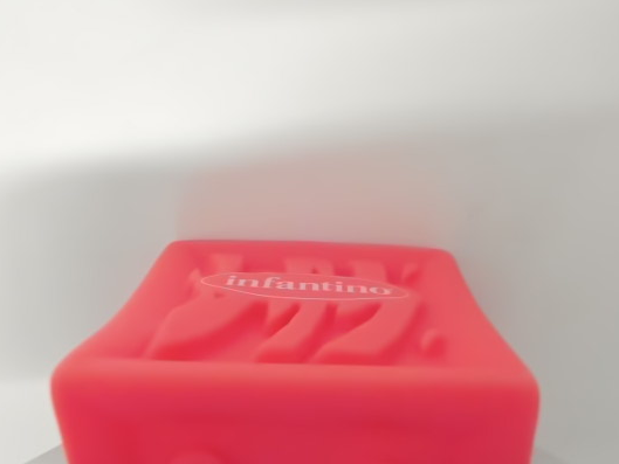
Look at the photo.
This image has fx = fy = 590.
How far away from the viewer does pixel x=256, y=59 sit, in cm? ~10.6 centimeters
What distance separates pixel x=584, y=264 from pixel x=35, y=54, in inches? ~4.3 inches
